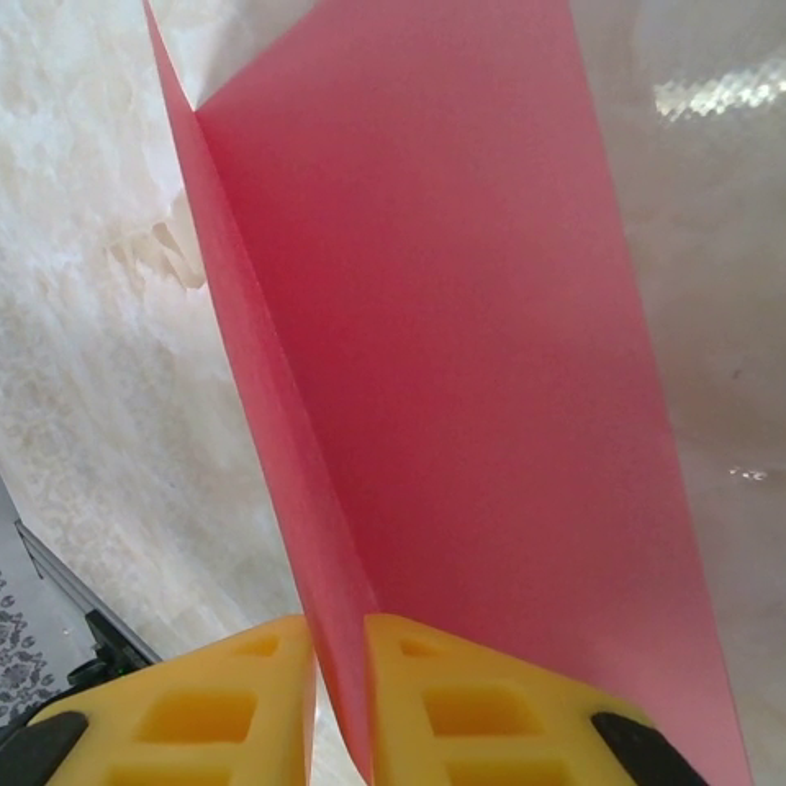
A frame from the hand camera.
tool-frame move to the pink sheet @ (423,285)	Right 2 cm, up 4 cm and forward 5 cm
